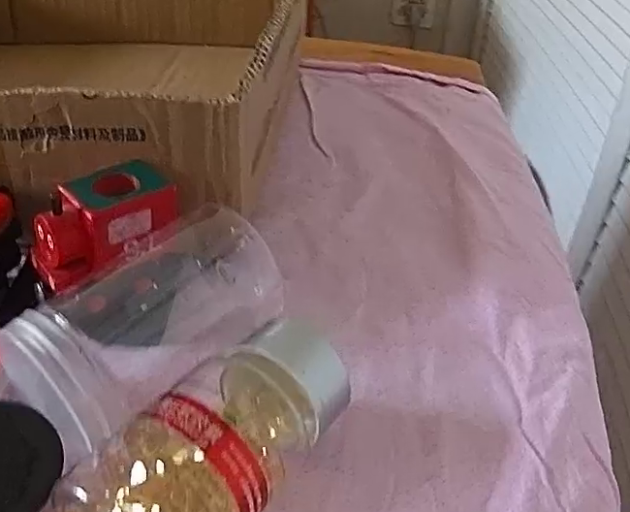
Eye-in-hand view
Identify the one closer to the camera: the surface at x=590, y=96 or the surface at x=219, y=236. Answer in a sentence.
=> The closer one is the surface at x=219, y=236.
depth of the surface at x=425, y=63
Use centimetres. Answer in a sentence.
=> It's roughly 52.8 cm from the lens.
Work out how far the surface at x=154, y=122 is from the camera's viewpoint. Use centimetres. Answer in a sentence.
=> I'd say 26.7 cm.
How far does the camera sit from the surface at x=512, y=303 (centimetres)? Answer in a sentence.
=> Its depth is about 30.1 cm.
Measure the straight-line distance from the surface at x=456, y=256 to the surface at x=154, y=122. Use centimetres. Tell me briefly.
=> Somewhere around 14.9 cm.
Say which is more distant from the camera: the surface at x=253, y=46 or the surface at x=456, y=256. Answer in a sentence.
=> The surface at x=253, y=46, it's more distant.
